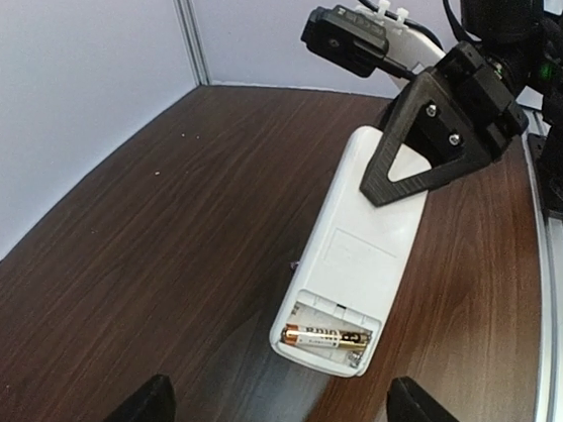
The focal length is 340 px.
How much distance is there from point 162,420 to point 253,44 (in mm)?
773

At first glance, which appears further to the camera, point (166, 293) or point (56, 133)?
point (56, 133)

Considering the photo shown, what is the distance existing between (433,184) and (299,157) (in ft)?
1.068

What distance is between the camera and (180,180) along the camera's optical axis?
0.489 m

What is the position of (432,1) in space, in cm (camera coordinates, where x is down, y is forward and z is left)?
(-37.8, 49.2, -27.1)

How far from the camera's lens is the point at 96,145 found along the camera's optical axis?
1.938 ft

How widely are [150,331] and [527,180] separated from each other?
0.513 metres

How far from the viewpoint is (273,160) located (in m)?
0.494

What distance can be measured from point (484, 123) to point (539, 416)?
24.0cm

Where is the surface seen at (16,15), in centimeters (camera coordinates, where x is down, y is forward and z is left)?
(-32.4, 37.5, 43.1)

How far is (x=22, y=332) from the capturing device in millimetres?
314

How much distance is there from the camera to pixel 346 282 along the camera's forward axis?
0.163 m

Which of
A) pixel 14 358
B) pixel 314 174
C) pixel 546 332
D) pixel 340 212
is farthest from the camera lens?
pixel 314 174

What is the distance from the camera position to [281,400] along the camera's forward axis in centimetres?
24.6

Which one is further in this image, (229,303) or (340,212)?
(229,303)

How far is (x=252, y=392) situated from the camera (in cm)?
25.4

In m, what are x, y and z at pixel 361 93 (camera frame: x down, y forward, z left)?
(-0.241, 0.656, -0.164)

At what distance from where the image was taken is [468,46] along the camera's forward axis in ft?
0.528

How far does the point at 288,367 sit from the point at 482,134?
0.230 m

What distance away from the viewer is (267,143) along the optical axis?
1.731ft

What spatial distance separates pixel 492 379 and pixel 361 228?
7.83 inches

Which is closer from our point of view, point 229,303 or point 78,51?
point 229,303

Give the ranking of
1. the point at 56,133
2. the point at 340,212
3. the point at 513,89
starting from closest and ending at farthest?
the point at 340,212 → the point at 513,89 → the point at 56,133
